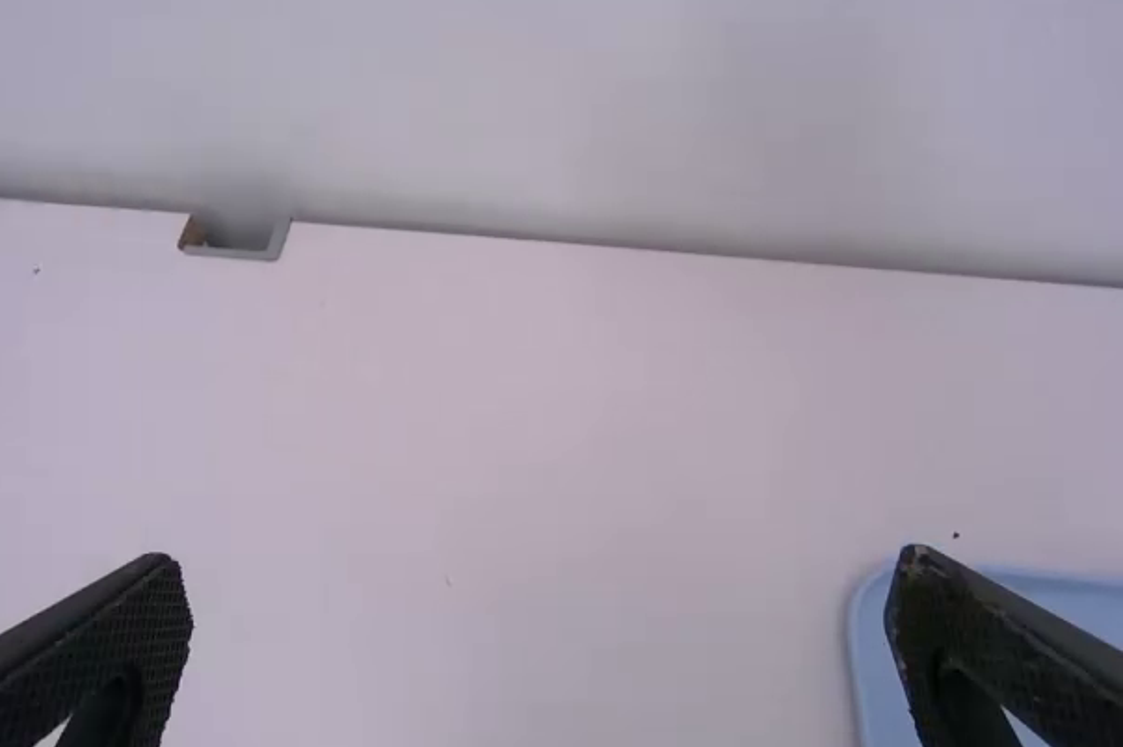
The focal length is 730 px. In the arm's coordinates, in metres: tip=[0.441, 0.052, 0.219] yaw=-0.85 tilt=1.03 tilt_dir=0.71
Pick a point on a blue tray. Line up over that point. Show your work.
Blue tray: at (1092, 604)
Going straight down, the gripper lands at: (530, 735)
Error right in the image: about 0.264 m
Error up in the image: about 0.052 m
Image right, in the arm's axes = (cos(yaw), sin(yaw)) = (cos(-0.85), sin(-0.85)) = (0.660, -0.751)
Image up, in the arm's axes = (-sin(yaw), cos(yaw)) = (0.751, 0.660)
Move = error right * image right + error up * image up = 0.264 * (0.660, -0.751) + 0.052 * (0.751, 0.660) = (0.213, -0.164) m
Goal = tip + move = (0.441, 0.052) + (0.213, -0.164) = (0.654, -0.112) m
Distance to move = sqrt(0.213^2 + (-0.164)^2) = 0.269 m
Lined up to begin with (within 0.02 m)? 0.269 >= 0.02, so no
